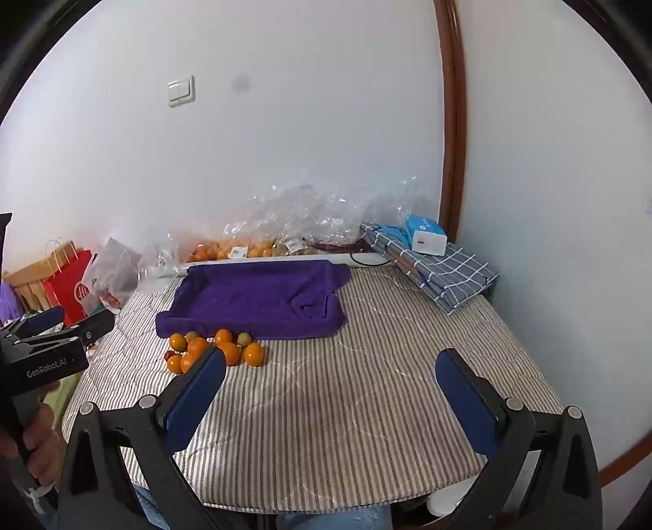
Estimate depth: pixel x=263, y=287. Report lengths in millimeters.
Approximately 551 mm.

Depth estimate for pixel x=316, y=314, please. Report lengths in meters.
The camera is 0.464 m from pixel x=316, y=314.

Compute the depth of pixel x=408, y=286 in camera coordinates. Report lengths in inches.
It's about 21.6 in away.

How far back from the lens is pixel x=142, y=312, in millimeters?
About 479 mm.

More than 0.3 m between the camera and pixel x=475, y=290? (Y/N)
Y

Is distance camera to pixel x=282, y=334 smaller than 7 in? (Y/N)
N

